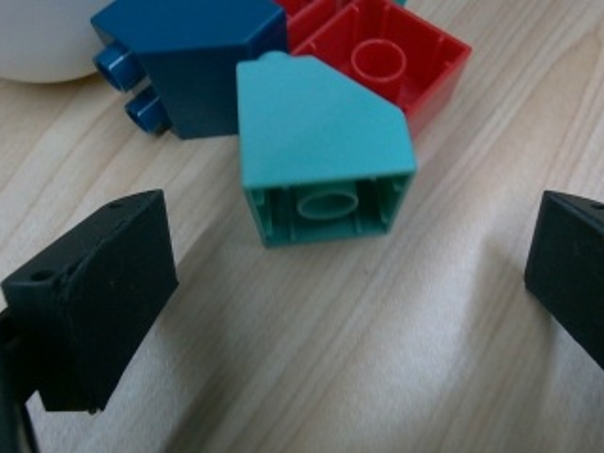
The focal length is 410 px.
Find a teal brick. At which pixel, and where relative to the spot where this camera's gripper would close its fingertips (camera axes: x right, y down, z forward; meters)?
[327,153], offset (-0.006, -0.009, -0.032)

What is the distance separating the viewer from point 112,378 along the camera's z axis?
6.8cm

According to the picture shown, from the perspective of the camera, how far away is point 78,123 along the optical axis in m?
0.118

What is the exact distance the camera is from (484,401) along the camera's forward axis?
0.087 metres

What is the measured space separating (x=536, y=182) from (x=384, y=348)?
61mm

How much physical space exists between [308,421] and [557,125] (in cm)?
10.3

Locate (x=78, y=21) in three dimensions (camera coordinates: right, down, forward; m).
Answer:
(-0.052, -0.048, 0.098)

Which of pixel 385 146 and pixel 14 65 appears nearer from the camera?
pixel 385 146

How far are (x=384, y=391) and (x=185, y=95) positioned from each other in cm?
8.3

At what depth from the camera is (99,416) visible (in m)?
0.090

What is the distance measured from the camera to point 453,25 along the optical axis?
0.416ft

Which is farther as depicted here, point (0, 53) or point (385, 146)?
point (0, 53)

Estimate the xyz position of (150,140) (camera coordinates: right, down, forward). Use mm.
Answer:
(-42, -24, 115)

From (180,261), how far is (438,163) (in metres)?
0.072

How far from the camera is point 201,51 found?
89mm

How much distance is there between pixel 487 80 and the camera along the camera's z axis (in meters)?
0.118

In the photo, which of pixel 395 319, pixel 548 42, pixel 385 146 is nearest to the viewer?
pixel 385 146

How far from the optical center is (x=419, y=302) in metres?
0.095
